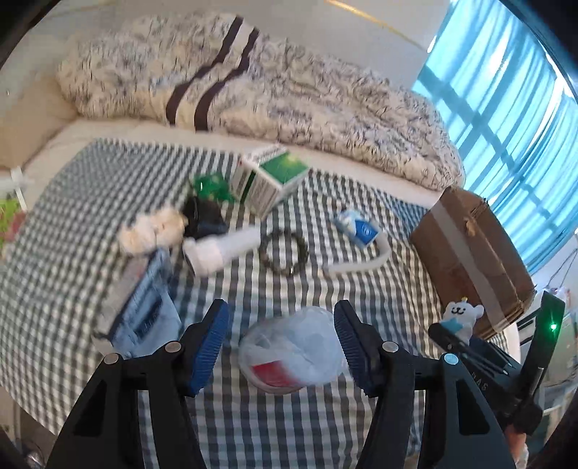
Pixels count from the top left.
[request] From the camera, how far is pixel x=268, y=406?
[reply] Pixel x=268, y=406 lies at roughly 7.5 in from the camera.
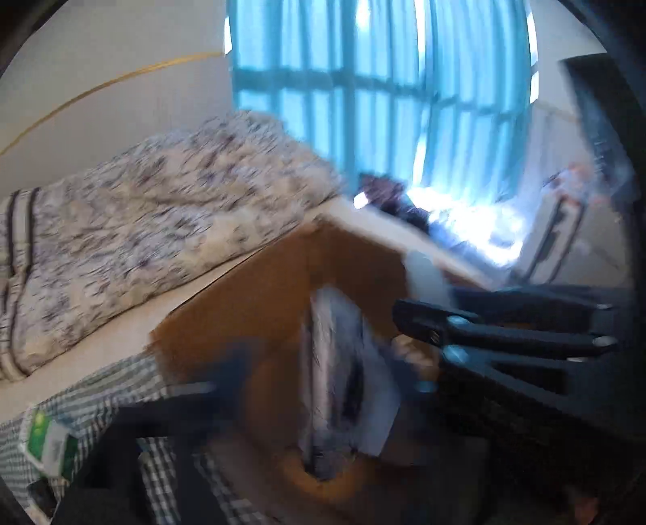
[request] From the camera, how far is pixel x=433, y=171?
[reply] Pixel x=433, y=171 lies at roughly 73.7 in from the camera.
